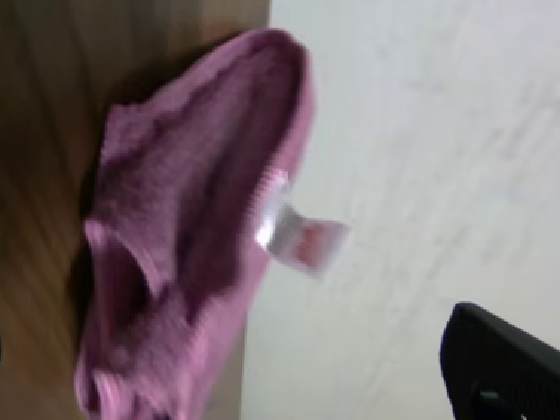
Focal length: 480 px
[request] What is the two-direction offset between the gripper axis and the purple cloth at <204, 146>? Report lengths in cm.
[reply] 0.3 left / 1.2 up
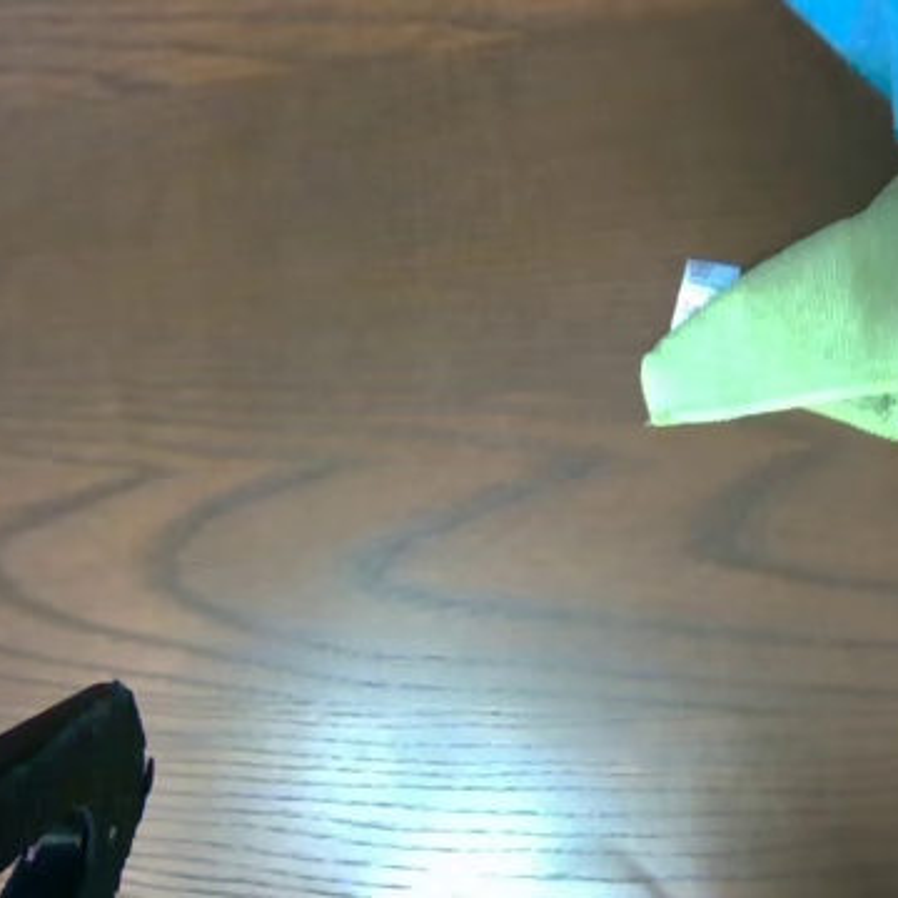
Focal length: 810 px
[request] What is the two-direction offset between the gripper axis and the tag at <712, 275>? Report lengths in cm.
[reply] 7.1 right / 0.1 up
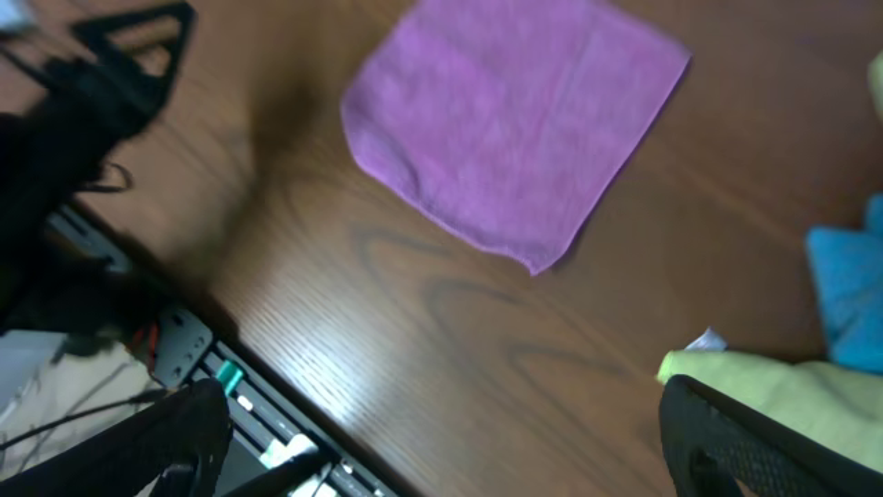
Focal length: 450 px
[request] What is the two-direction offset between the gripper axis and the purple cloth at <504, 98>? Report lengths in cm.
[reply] 6.9 right / 1.6 up
